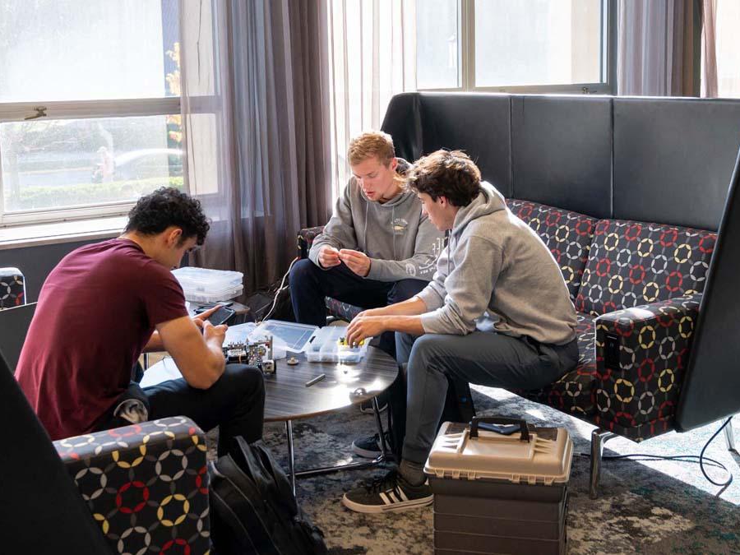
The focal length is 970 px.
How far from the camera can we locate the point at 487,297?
2837 millimetres

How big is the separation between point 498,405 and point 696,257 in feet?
3.01

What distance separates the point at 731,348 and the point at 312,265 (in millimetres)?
1551

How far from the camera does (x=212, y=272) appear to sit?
3.98m

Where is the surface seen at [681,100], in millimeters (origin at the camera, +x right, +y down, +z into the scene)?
(1033, -588, 3289)

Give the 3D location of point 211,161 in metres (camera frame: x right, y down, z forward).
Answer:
(-0.71, -0.52, 4.36)

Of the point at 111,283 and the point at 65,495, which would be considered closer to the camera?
the point at 65,495

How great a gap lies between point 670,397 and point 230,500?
4.59 ft

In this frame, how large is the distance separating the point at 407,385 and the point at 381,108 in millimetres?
2195

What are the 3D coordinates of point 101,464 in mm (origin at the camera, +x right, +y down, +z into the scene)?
(-514, 358, 1841)

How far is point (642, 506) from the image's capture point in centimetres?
284

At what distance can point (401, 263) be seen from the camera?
3634 millimetres

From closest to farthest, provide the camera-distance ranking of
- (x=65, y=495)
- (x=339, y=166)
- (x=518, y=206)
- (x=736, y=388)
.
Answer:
1. (x=65, y=495)
2. (x=736, y=388)
3. (x=518, y=206)
4. (x=339, y=166)

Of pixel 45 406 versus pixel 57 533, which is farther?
pixel 45 406

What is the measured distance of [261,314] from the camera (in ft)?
13.8

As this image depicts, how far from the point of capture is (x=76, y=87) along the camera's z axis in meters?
4.24

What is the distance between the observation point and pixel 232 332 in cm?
318

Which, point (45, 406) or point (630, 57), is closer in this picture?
point (45, 406)

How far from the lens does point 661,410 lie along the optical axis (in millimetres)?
2903

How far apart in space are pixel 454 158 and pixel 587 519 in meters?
1.10

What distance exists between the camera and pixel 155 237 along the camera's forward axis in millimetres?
2386

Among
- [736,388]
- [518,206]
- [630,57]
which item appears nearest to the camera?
[736,388]

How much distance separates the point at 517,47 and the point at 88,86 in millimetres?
2462
